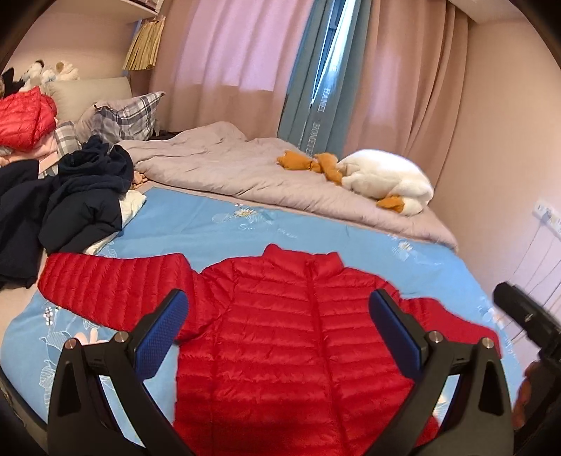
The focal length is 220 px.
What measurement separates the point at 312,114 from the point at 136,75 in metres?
1.335

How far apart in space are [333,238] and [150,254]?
0.508 meters

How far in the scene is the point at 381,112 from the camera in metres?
1.178

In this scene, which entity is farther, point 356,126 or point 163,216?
point 356,126

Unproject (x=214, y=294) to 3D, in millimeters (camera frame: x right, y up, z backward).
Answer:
(-115, -113, -348)

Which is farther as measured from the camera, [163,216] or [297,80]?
[297,80]

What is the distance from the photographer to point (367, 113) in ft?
3.899

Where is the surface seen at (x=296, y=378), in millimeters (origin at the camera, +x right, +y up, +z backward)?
(21, -208, -249)

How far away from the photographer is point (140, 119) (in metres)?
0.860

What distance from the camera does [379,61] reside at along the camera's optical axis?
973 millimetres

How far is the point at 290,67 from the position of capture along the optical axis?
3.483ft

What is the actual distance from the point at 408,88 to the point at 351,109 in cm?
48.5

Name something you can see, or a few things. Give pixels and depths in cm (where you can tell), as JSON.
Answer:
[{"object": "grey duvet", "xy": [245, 175], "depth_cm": 76.9}, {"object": "folded red jacket", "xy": [25, 116]}, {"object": "red quilted puffer jacket", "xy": [280, 322], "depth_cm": 33.9}, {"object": "white plush goose", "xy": [385, 182], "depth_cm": 81.6}, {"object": "blue floral sheet", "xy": [315, 239], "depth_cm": 62.4}]

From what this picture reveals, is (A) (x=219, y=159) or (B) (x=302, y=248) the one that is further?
(A) (x=219, y=159)

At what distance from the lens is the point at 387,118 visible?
47.07 inches

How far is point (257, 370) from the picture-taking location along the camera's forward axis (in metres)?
0.252

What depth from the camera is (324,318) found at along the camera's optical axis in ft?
1.200

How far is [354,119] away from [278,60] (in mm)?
633
